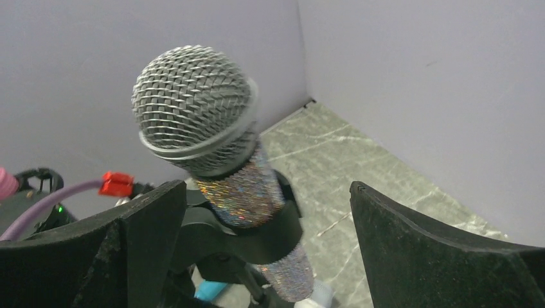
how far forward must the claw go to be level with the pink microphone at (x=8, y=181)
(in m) 0.077m along the approach axis.
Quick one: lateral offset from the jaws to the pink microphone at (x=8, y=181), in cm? For the pink microphone at (x=8, y=181): 27.0cm to the left.
